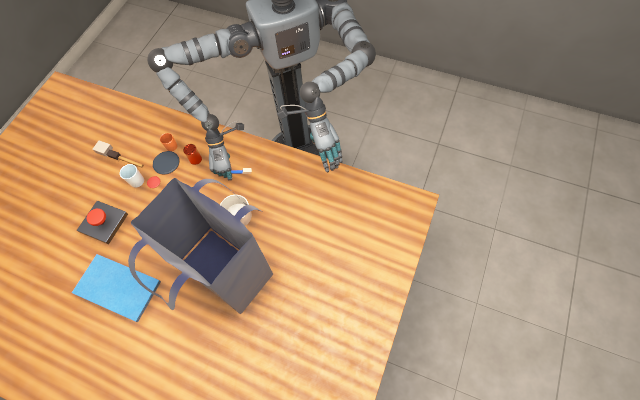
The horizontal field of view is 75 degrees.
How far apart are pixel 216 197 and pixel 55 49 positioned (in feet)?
7.062

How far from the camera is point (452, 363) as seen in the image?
6.868 feet

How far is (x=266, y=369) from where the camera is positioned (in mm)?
1408

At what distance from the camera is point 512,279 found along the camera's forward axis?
2.262 metres

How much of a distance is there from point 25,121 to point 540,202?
2709mm

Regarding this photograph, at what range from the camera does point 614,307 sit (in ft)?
7.141

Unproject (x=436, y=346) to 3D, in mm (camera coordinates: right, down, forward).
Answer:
(592, 744, 2131)

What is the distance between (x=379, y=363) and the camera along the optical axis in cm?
140.1

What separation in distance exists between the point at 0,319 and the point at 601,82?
321.0cm

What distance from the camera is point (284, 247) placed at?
1594 millimetres

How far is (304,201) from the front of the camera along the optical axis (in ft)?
5.494

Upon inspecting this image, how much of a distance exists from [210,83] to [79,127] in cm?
121.8

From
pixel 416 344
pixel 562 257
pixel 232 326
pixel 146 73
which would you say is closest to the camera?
pixel 232 326

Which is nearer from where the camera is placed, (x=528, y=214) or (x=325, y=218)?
(x=325, y=218)

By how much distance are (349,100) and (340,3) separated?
54.09 inches

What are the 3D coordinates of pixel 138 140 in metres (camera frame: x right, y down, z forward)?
(-0.795, -0.261, 1.839)

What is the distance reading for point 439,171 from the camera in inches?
101.13

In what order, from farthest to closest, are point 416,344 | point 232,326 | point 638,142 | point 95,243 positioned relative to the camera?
point 638,142 → point 416,344 → point 95,243 → point 232,326

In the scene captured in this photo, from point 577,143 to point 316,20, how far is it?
1.993 meters

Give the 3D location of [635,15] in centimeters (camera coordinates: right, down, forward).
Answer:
(158.5, -92.7, 210.8)

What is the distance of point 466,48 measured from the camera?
2.662 metres

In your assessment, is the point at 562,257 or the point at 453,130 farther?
the point at 453,130

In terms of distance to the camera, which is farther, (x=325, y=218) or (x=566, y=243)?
(x=566, y=243)
